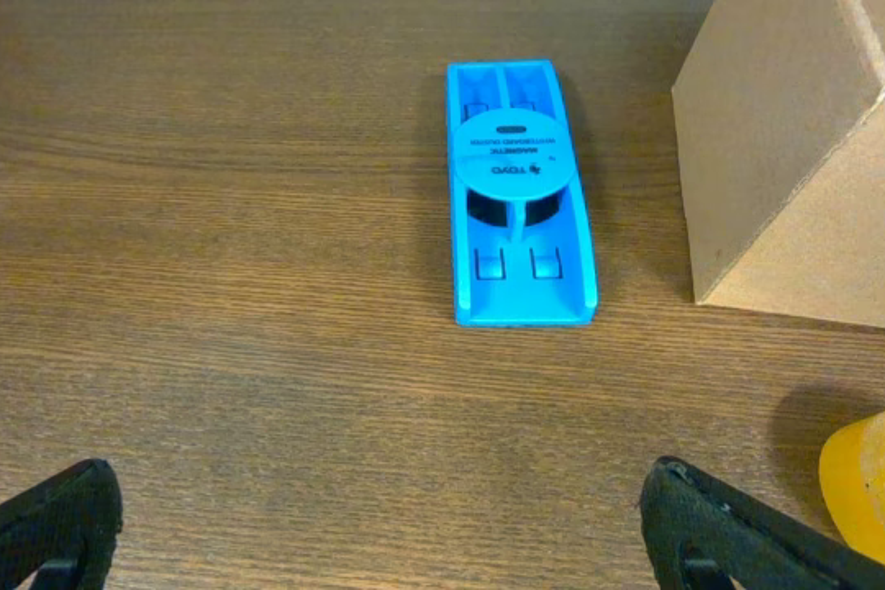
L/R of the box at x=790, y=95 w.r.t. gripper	right
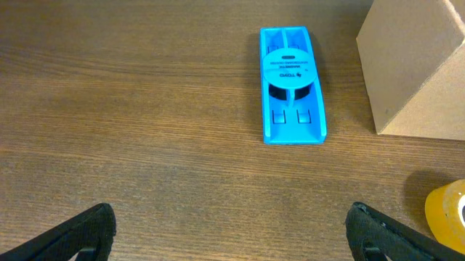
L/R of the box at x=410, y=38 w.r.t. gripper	right
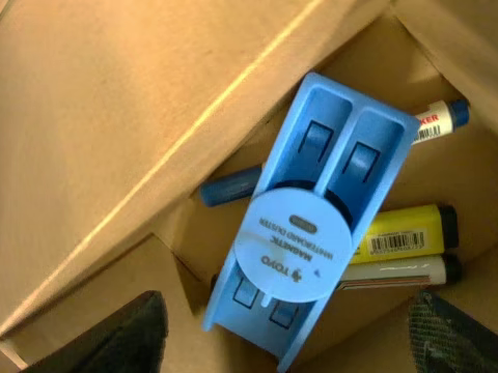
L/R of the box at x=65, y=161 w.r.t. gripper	left
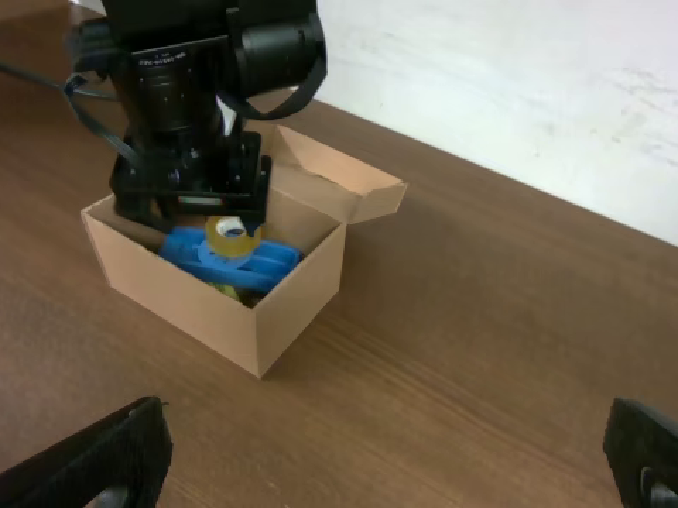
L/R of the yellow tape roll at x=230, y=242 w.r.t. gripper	left
